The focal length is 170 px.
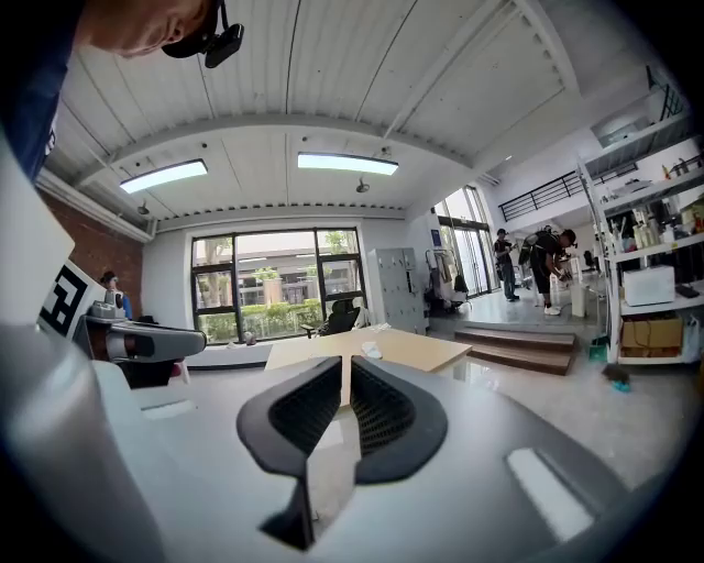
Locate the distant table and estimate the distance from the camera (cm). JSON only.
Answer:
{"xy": [413, 354], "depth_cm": 73.3}

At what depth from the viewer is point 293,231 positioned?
304.4 centimetres

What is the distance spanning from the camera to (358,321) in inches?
118.55

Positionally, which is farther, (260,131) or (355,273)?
(355,273)

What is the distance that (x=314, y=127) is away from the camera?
1147 mm

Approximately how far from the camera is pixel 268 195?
2.268 metres

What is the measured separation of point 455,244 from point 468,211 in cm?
155.9

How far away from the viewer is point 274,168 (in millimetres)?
1753

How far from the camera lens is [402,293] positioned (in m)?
2.779

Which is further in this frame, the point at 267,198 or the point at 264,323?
the point at 264,323

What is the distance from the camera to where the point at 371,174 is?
2184 mm

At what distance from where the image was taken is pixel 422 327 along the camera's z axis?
110.82 inches

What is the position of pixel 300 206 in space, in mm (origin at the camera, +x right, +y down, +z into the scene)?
(-900, -1205, 2745)

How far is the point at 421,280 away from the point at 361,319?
149.1 centimetres

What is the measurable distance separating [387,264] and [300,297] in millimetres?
1668

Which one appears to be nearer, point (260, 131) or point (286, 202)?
point (260, 131)

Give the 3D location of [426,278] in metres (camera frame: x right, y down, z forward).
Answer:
(1.596, 0.104, 3.345)

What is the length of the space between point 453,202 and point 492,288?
2965 mm
